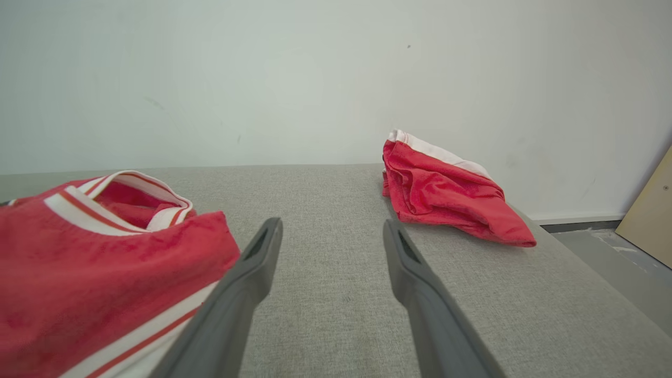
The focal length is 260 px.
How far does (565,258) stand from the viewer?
27.2 centimetres

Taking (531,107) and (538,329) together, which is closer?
(538,329)

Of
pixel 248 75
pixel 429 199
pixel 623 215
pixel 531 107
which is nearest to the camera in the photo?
pixel 429 199

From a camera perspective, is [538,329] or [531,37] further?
[531,37]

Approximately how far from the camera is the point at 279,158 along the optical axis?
0.639m

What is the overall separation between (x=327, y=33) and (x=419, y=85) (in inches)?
9.23

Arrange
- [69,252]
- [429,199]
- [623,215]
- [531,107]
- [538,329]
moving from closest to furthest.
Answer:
[69,252] < [538,329] < [429,199] < [531,107] < [623,215]

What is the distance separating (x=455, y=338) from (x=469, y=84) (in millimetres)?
680

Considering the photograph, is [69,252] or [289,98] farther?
[289,98]

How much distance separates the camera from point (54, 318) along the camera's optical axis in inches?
4.15

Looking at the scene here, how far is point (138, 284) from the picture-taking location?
0.420 ft

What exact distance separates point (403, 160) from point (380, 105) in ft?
1.063

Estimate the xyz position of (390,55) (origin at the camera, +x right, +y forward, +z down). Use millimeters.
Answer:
(120, 558, -288)

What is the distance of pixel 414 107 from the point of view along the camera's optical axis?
0.619 meters

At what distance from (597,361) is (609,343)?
27 mm

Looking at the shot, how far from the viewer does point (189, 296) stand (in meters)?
0.149

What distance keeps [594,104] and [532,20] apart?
319 millimetres

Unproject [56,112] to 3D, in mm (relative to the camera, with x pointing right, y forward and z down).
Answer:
(-597, 526, -165)

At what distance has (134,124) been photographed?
558 millimetres

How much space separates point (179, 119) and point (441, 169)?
54.9 cm

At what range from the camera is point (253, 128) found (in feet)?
1.956

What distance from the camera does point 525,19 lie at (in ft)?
1.817

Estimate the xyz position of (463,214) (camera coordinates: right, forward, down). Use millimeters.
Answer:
(139, 280, 28)
